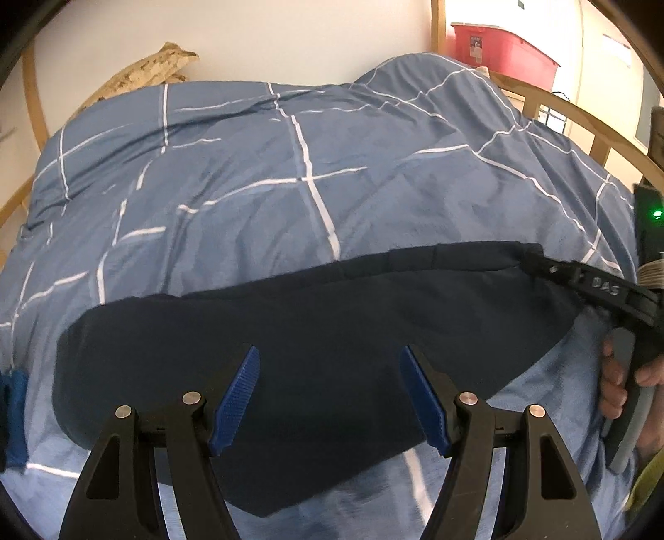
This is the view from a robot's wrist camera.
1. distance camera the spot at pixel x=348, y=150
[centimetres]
around 37.0 centimetres
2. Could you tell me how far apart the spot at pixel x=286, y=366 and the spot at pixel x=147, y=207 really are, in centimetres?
around 32.9 centimetres
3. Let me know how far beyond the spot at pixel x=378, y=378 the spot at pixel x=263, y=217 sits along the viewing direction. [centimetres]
around 14.2 centimetres
